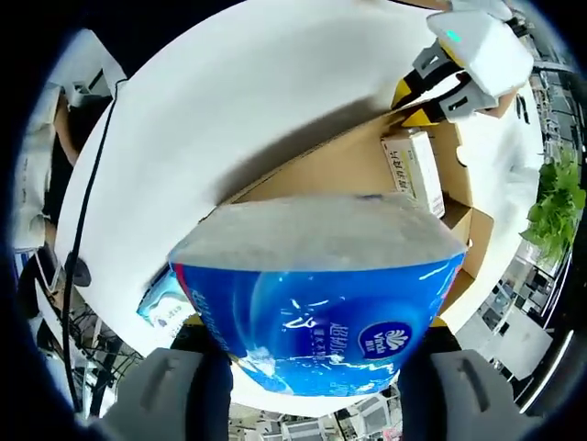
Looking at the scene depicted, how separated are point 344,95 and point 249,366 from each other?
27.7 cm

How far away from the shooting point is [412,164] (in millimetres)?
199

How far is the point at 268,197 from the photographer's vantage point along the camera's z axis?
0.740ft

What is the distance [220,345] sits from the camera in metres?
0.065

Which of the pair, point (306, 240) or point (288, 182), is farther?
point (288, 182)

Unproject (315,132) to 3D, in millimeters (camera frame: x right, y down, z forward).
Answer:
(13, -111, 215)

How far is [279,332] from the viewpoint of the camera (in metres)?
0.054

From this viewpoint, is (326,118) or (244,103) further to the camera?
(326,118)

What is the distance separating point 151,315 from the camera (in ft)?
0.563

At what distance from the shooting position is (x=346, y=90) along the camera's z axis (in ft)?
0.664

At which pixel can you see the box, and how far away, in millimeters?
[348, 165], 233 millimeters

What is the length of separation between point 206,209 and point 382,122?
254mm

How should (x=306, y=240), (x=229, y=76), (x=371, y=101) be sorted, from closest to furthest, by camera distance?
(x=306, y=240)
(x=229, y=76)
(x=371, y=101)

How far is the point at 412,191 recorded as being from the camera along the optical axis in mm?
227

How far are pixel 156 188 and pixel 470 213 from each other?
42.5 centimetres

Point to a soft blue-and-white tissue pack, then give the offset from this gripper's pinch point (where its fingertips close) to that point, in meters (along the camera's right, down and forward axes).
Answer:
(316, 285), offset (-0.008, -0.040, -0.081)

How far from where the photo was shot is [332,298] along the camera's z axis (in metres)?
0.047

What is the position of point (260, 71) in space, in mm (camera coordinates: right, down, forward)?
(-55, -184, 174)

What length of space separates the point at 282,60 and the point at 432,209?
0.264 m
